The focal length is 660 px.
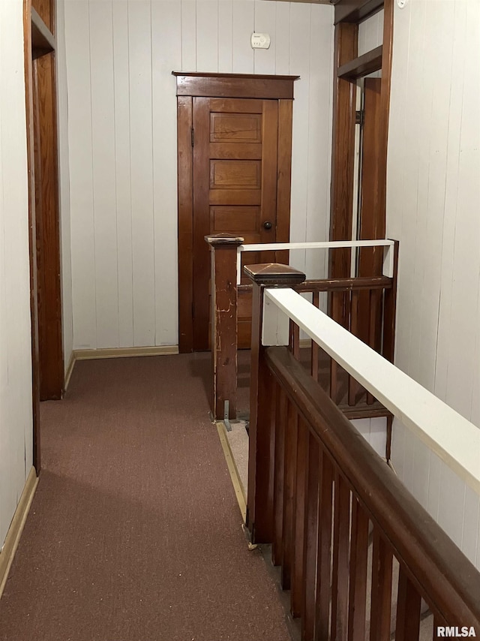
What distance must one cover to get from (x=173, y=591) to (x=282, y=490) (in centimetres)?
47

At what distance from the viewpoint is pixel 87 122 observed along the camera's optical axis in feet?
15.3

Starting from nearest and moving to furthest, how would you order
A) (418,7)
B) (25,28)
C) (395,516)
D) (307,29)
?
1. (395,516)
2. (25,28)
3. (418,7)
4. (307,29)

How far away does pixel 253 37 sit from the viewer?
4.76 meters

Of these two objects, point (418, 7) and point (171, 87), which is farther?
point (171, 87)

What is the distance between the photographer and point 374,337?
382 centimetres

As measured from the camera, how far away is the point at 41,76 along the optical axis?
148 inches

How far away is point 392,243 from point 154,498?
6.41 feet

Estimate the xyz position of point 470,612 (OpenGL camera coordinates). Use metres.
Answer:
(0.30, -0.38, -0.87)

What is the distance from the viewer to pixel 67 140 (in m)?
4.60

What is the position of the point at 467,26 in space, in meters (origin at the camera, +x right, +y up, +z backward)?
(1.03, 1.33, -3.00)

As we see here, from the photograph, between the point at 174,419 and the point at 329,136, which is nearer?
the point at 174,419

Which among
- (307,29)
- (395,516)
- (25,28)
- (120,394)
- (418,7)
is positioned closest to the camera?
(395,516)

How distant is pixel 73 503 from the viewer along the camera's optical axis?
269cm

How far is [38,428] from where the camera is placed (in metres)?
2.92

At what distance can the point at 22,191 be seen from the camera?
8.70ft

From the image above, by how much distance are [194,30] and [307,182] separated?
1.35m

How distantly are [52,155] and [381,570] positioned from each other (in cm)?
329

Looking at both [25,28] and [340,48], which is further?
[340,48]

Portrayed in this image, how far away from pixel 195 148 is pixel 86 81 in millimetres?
872

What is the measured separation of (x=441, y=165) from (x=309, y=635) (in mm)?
2341

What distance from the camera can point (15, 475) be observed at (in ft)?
8.07

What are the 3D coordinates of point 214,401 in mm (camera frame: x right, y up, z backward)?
(-141, -443, -3617)
